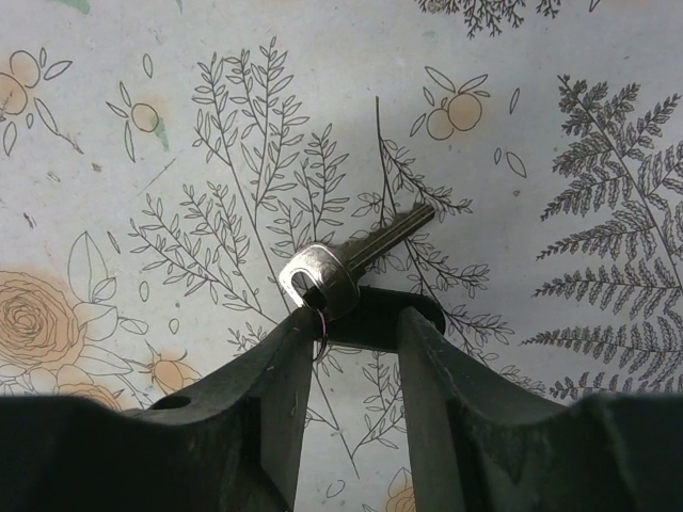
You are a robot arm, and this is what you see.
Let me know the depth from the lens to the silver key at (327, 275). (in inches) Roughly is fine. 6 in
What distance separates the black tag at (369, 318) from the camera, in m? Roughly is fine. 0.15 m
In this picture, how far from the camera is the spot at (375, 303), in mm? 150 mm
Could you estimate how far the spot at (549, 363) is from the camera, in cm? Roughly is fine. 15 cm
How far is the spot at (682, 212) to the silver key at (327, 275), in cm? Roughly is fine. 11 cm
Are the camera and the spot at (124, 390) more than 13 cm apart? yes
